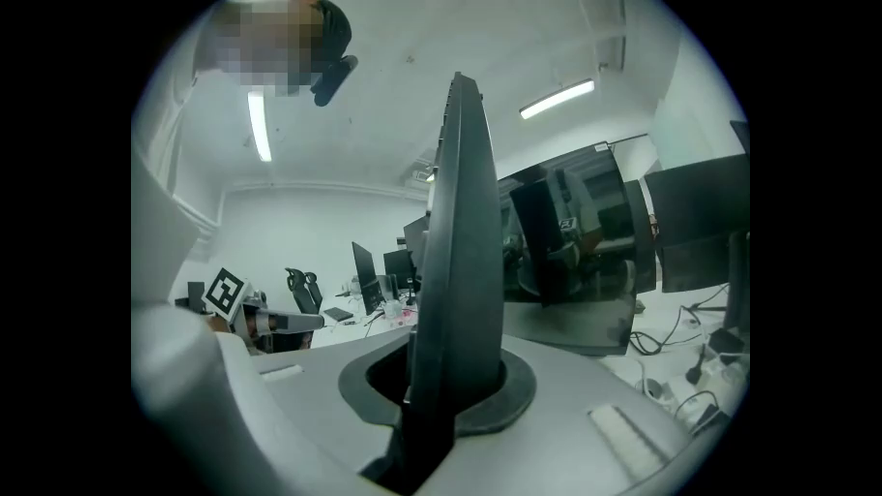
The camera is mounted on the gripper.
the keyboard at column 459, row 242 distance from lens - 0.07 m
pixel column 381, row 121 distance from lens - 1.88 m
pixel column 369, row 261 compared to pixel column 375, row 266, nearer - pixel column 369, row 261
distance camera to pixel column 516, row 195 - 0.25 m
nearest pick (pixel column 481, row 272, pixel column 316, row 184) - pixel column 481, row 272
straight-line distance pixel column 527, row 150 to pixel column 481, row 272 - 3.26 m
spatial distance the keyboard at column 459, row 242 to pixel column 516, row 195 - 0.26 m
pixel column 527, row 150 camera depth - 2.17 m
